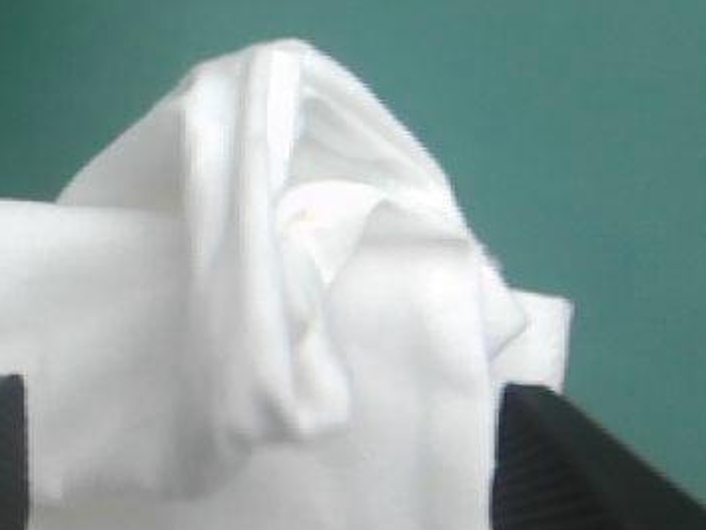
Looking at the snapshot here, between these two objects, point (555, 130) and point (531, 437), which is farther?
point (555, 130)

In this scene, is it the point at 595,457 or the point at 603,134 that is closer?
the point at 595,457

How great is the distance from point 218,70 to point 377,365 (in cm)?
5.7

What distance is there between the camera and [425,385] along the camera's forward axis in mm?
168

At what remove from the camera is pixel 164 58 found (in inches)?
7.62

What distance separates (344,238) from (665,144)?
3.17 inches

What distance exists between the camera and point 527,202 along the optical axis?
202 mm

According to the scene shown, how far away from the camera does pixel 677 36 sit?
8.19 inches

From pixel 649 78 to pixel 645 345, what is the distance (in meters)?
0.054

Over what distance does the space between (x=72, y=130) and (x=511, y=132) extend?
0.088 m

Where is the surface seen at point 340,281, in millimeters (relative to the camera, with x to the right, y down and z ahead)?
(-2, 3, 166)

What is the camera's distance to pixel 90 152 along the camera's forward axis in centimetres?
19.0

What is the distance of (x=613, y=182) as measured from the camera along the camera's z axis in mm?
205

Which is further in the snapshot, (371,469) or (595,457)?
(371,469)

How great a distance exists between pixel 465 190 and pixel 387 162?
37 mm

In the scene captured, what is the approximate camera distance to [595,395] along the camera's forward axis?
20.4 cm

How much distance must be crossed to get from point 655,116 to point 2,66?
0.433 ft

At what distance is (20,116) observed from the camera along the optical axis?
0.619 ft

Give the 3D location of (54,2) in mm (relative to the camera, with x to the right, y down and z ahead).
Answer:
(-60, -53, 191)

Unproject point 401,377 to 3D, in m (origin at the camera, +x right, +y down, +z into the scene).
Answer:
(0.008, 0.019, 0.168)

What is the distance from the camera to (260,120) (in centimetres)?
13.8
